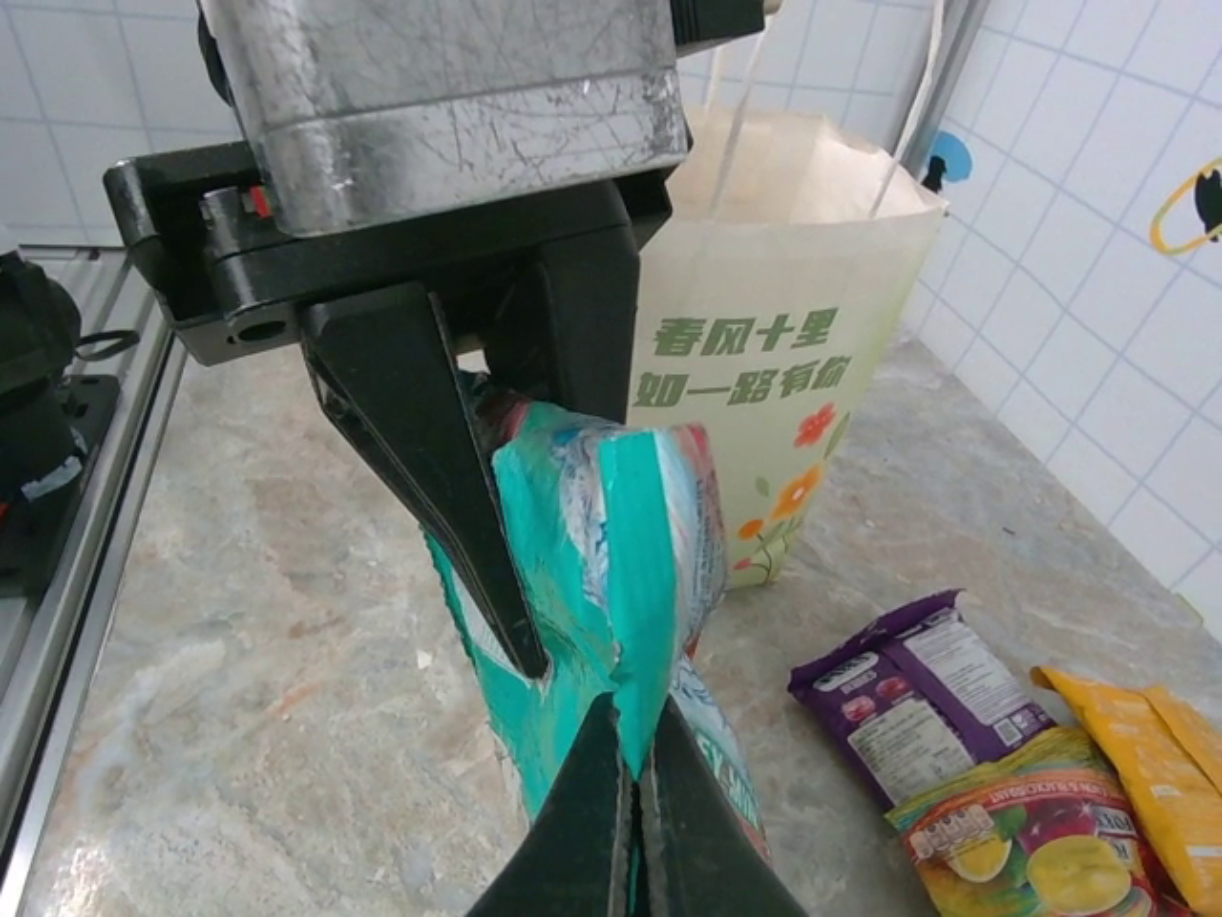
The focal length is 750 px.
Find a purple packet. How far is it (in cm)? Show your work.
Location: (913, 698)
Opposite edges: (869, 626), (963, 771)
Size in the image = sqrt((963 - 869)^2 + (771 - 626)^2) = 173 px
True size: about 9.1 cm
Depth = focal length * true size / size in the image = 750 * 9.1 / 173 = 39.5 cm
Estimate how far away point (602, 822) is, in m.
0.063
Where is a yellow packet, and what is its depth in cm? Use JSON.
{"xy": [1165, 749], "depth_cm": 38.7}
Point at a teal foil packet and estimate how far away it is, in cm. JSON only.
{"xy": [608, 505], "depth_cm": 8.2}
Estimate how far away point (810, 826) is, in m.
0.374
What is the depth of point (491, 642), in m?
0.157
